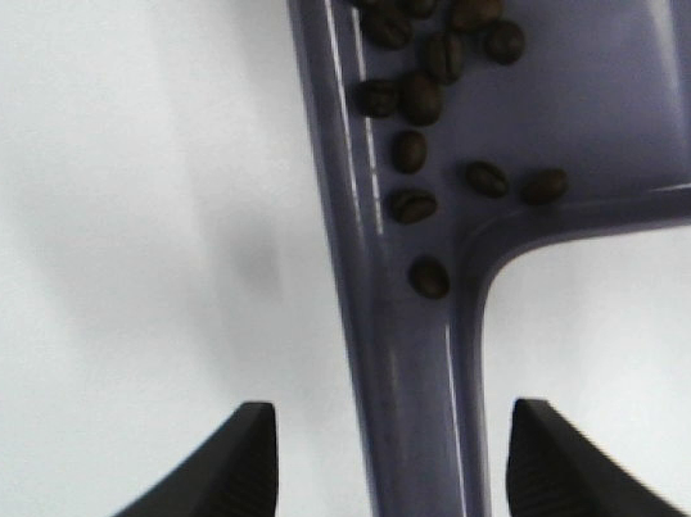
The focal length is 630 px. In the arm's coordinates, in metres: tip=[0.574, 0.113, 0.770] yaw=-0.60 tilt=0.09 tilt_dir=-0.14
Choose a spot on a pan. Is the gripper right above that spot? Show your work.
Pan: pixel (613, 116)
Spot straight below the gripper: (376, 351)
Gap right in the image ≈ 0.054 m
Gap up in the image ≈ 0.059 m
Image right, in the arm's axes = (cos(yaw), sin(yaw)) = (cos(-0.60), sin(-0.60)) = (0.825, -0.565)
Image up, in the arm's axes = (-sin(yaw), cos(yaw)) = (0.565, 0.825)
Move = gap right × image right + gap up × image up = 0.054 × (0.825, -0.565) + 0.059 × (0.565, 0.825) = (0.078, 0.018) m
New position = tip + move = (0.574, 0.113) + (0.078, 0.018) = (0.652, 0.131) m
Distance to move = √(0.078² + 0.018²) = 0.080 m
Lined up (within 0.02 m)? 0.080 ≥ 0.02, so no
